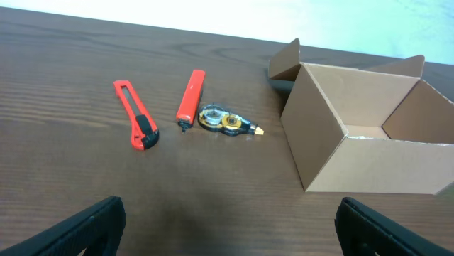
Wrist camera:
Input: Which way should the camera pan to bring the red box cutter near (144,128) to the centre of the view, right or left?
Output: left
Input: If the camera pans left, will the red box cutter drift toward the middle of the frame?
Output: yes
